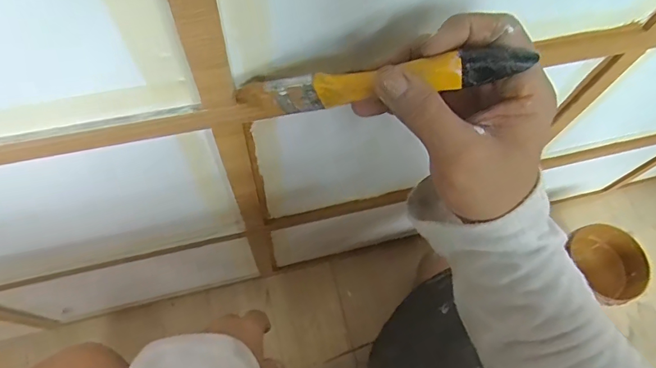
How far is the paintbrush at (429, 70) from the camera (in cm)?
23.3
